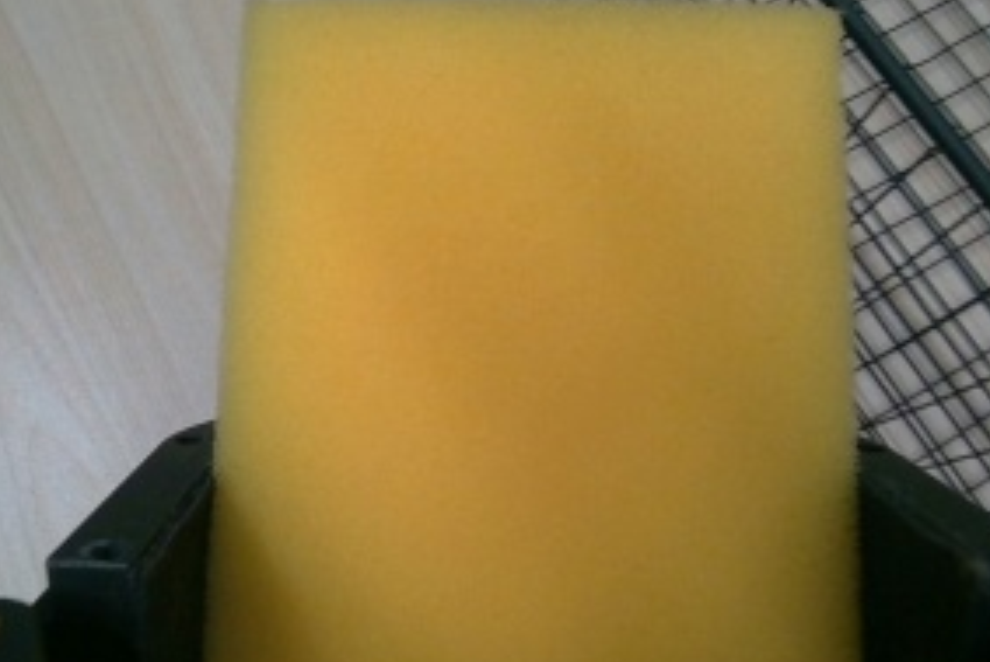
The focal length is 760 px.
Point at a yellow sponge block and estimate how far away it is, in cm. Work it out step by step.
Pixel: (540, 422)
Opposite edges: (222, 413), (851, 413)
Span in pixels = 851 - 222 = 629 px
True span ≈ 6.4 cm
Distance from the camera = focal length · true span / span in pixels = 760 · 6.4 / 629 = 7.7 cm
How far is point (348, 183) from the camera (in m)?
0.077
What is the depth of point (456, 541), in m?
0.075
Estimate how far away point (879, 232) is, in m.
0.206
